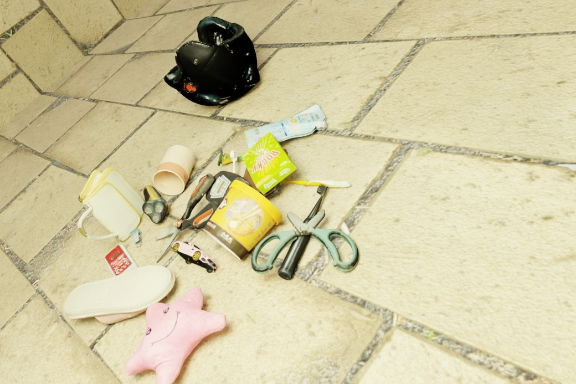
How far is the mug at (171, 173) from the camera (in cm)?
129.5
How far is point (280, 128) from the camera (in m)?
1.155
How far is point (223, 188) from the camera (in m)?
1.105
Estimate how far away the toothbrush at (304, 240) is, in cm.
92.4
